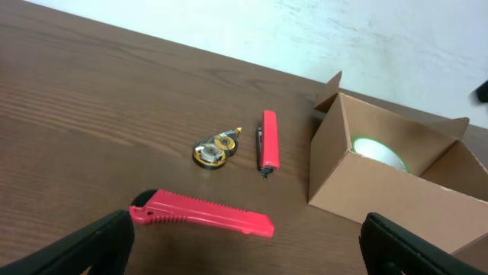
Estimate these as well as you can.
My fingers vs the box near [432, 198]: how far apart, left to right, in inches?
7.5 inches right

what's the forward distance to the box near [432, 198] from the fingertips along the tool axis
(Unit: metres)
about 0.127 metres

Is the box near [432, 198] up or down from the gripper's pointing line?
down

